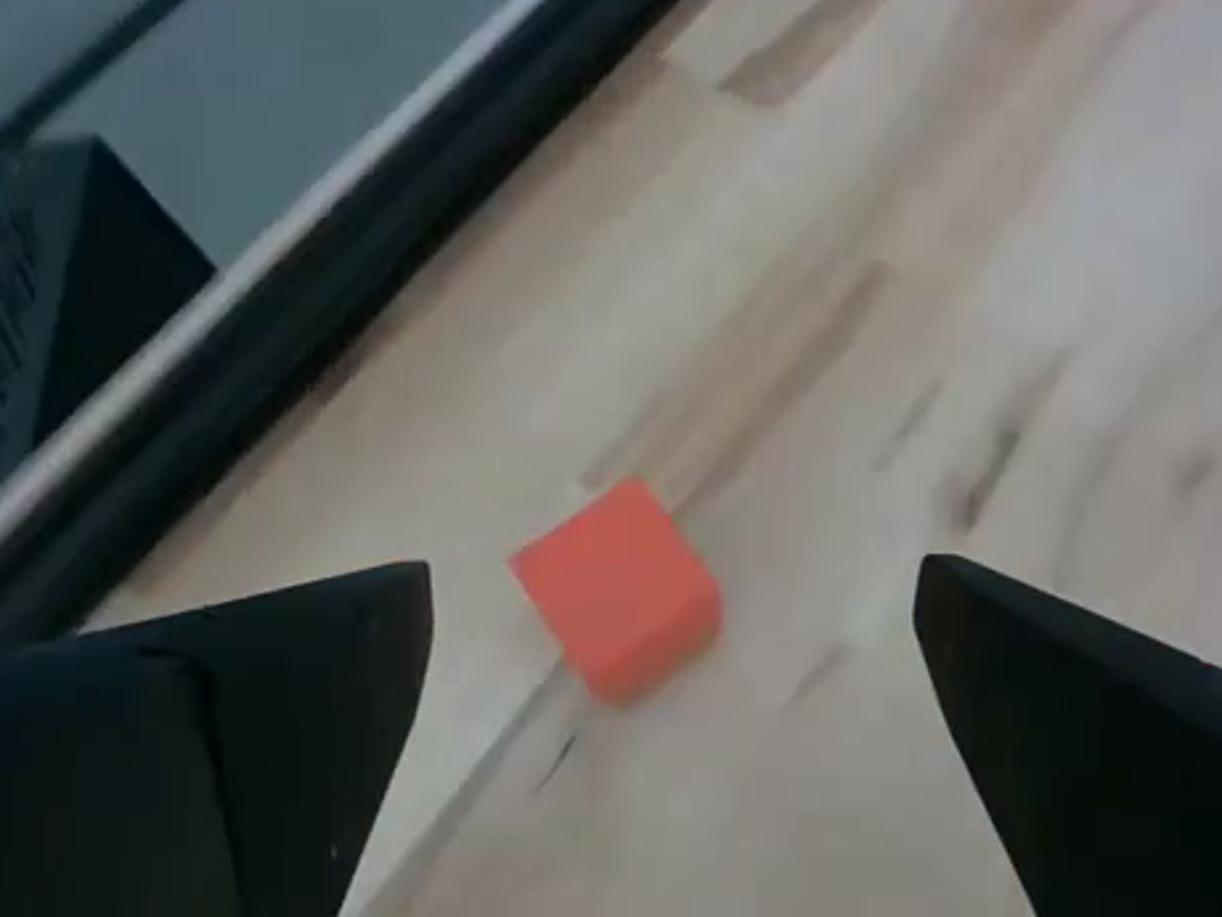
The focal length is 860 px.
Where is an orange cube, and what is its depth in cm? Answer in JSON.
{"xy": [618, 587], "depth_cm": 15.4}
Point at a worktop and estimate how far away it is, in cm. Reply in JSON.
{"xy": [1117, 282], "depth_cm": 19.8}
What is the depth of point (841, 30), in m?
0.235
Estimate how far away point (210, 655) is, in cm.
7.5
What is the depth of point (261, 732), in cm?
6.7
